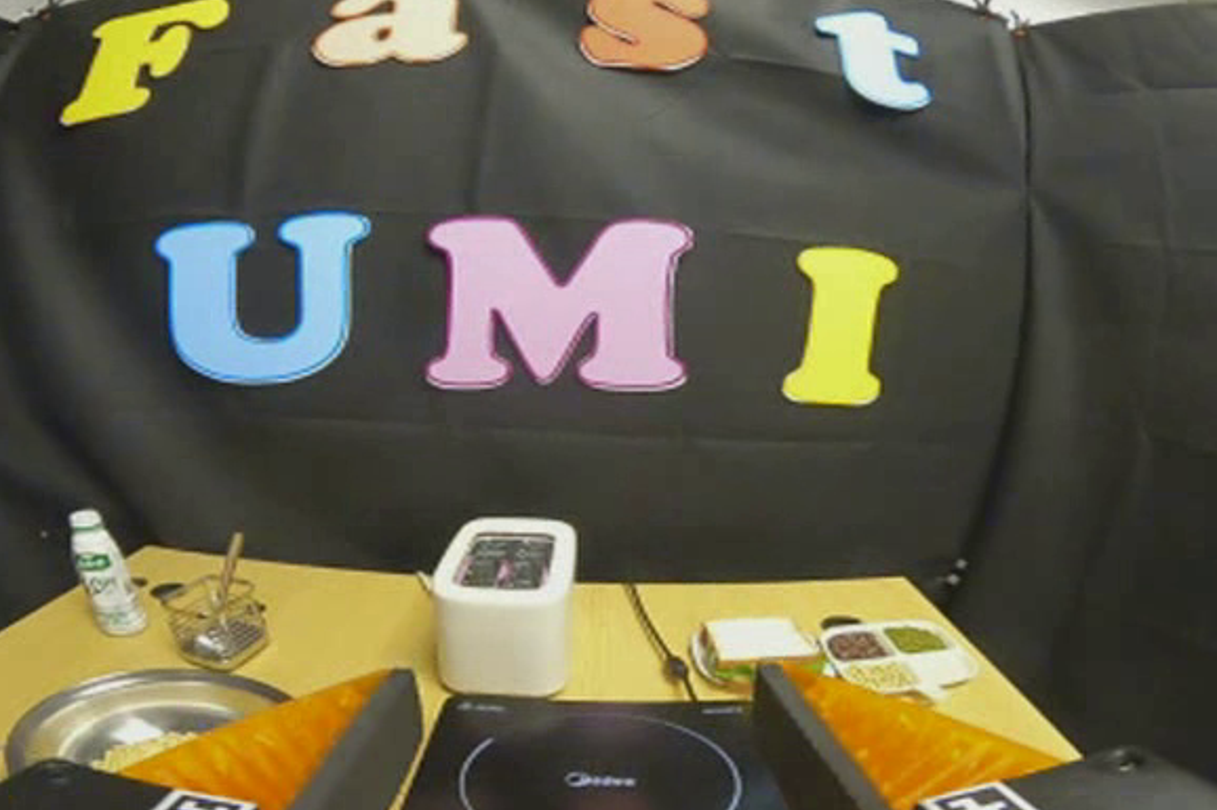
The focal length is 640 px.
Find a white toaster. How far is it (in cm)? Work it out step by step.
Location: (502, 579)
Edges: (436, 606), (569, 606)
Apparent size = 569 − 436 = 133 px
Physical size ≈ 11.7 cm
Depth = focal length × physical size ÷ apparent size = 640 × 11.7 ÷ 133 = 56.3 cm
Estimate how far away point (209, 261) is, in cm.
77.2
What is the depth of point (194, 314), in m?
0.794
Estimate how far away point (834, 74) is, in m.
0.729
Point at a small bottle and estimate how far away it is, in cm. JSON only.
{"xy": [100, 558], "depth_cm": 56.1}
